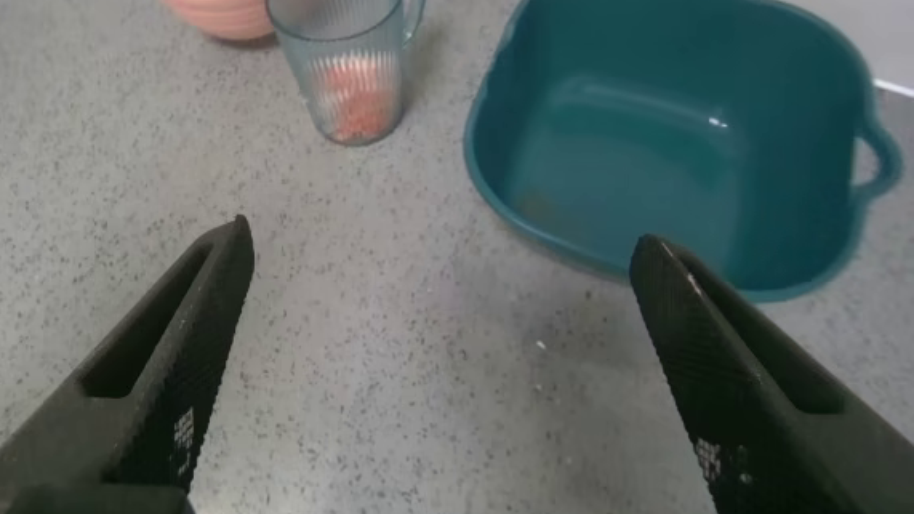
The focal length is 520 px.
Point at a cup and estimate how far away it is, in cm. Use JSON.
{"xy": [343, 55], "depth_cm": 30.4}
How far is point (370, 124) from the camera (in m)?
0.37
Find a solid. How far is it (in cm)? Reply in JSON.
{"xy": [354, 111], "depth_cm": 35.1}
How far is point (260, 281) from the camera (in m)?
0.35
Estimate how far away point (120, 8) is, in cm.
47.6
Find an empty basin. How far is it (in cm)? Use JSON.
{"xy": [642, 135], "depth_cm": 37.6}
